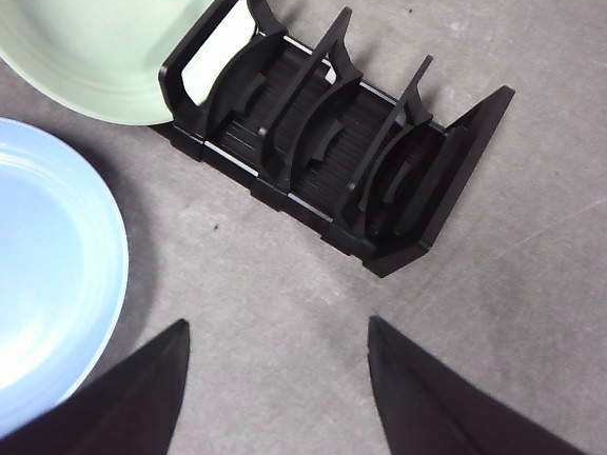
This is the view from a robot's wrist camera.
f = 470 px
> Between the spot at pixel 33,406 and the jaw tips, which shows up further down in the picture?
The spot at pixel 33,406 is further down in the picture.
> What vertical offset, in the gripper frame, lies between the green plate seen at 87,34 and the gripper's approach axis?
Moving 7.2 centimeters up aligns it.
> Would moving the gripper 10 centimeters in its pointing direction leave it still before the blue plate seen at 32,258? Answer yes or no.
yes
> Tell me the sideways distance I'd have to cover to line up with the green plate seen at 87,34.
11.4 centimeters to the left to line up with the green plate seen at 87,34.
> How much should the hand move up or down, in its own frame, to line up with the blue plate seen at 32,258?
The up/down offset of the blue plate seen at 32,258 from the tool axis, in gripper coordinates, is 5.7 centimeters down.
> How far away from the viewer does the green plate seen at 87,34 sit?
28.6 centimeters from the camera.
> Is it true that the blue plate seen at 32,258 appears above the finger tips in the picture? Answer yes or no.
Yes.
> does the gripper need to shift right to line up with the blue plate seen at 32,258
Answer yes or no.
no
